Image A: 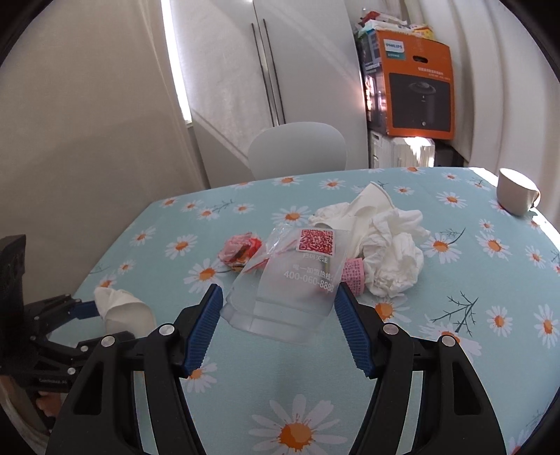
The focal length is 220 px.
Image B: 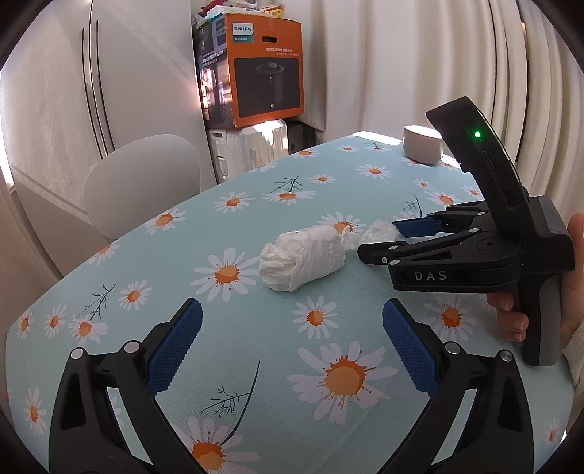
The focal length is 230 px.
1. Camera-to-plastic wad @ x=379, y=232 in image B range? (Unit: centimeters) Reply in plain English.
20.7cm or so.
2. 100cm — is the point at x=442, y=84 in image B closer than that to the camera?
yes
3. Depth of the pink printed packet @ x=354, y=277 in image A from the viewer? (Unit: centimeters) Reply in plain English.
Close to 17.8cm.
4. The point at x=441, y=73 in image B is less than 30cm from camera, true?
no
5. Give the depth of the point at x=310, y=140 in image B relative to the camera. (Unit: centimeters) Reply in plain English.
Looks like 126.2cm.
